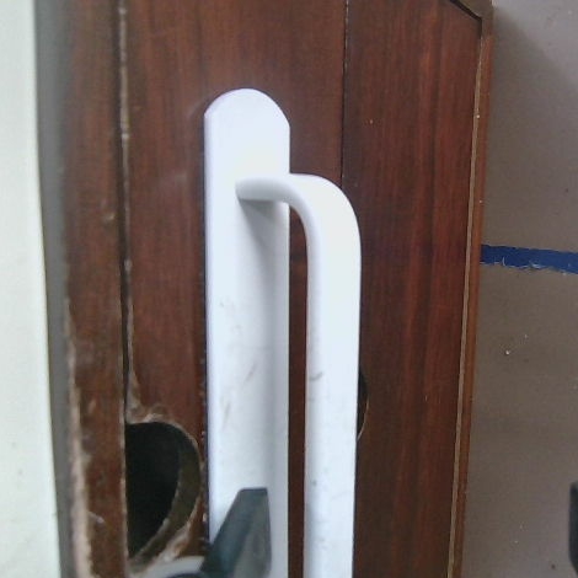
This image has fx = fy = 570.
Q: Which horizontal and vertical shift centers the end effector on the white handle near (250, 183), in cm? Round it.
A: Left 4cm / up 9cm.
